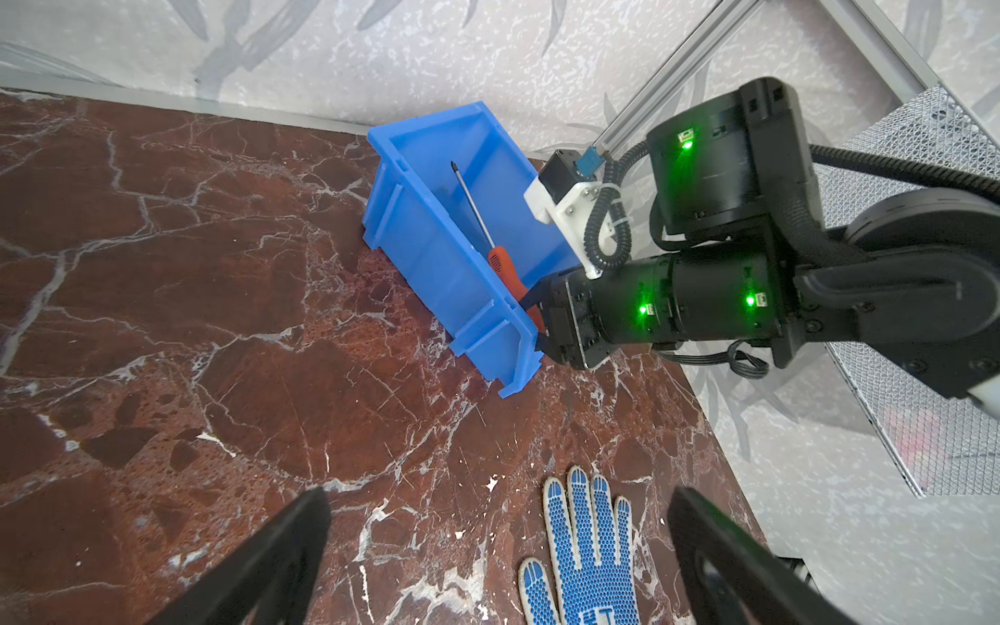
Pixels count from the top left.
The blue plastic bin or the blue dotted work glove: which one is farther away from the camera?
The blue dotted work glove
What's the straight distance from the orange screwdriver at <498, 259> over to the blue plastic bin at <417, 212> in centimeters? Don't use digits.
Nine centimetres
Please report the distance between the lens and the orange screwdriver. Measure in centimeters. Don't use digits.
Thirty-four centimetres
